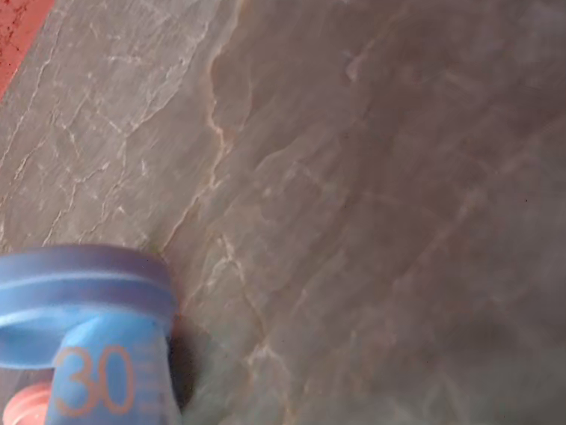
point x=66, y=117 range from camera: 10.6 inches.
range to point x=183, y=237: 8.2 inches.
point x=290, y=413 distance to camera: 6.6 inches.
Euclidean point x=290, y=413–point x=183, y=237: 3.1 inches.
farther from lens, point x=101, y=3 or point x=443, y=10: Point x=101, y=3.
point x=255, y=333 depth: 7.2 inches.
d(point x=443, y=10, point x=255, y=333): 4.2 inches.
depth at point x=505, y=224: 6.2 inches.
